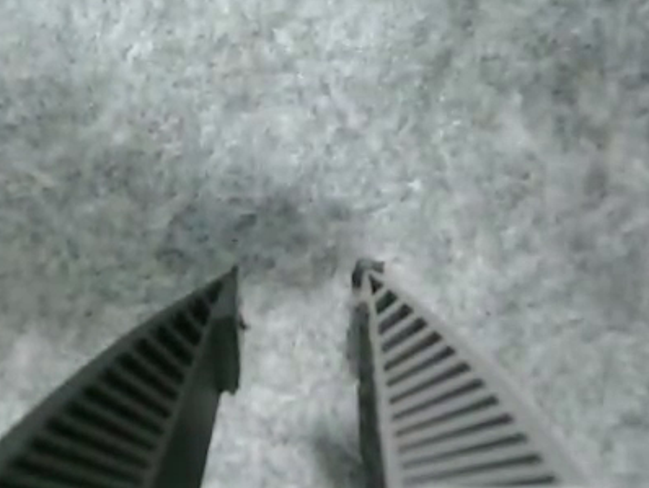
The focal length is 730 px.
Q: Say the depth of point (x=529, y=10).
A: Point (x=529, y=10) sits about 5.3 inches away.
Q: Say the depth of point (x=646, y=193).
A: Point (x=646, y=193) sits about 5.5 inches away.
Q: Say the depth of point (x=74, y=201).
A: Point (x=74, y=201) sits about 5.5 inches away.
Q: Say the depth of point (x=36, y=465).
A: Point (x=36, y=465) sits about 3.5 inches away.
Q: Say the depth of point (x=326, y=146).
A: Point (x=326, y=146) sits about 5.4 inches away.
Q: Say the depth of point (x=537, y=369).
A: Point (x=537, y=369) sits about 5.6 inches away.
